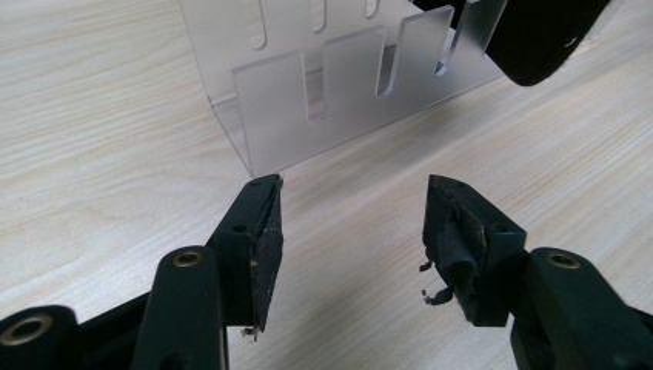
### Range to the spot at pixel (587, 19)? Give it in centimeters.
13.3 cm

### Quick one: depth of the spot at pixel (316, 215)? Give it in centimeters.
16.5 cm

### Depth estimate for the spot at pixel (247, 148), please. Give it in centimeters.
14.8 cm

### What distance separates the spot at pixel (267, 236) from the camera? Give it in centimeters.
8.2 cm

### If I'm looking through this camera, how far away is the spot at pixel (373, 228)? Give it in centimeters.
16.3 cm

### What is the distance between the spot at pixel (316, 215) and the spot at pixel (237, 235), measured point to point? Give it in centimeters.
9.4 cm

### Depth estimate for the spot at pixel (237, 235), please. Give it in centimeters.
7.2 cm

